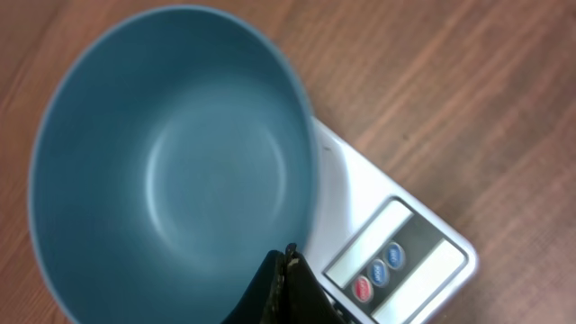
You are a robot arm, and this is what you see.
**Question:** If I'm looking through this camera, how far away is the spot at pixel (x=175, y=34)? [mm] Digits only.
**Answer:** 158

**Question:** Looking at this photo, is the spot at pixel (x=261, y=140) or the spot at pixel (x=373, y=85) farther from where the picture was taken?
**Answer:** spot at pixel (x=373, y=85)

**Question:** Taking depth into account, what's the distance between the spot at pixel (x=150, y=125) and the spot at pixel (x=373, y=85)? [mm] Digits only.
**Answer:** 158

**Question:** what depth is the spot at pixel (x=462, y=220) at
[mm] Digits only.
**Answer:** 182

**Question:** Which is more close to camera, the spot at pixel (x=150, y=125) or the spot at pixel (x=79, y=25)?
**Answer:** spot at pixel (x=150, y=125)

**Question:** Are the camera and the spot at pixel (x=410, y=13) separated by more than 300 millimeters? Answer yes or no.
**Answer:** no

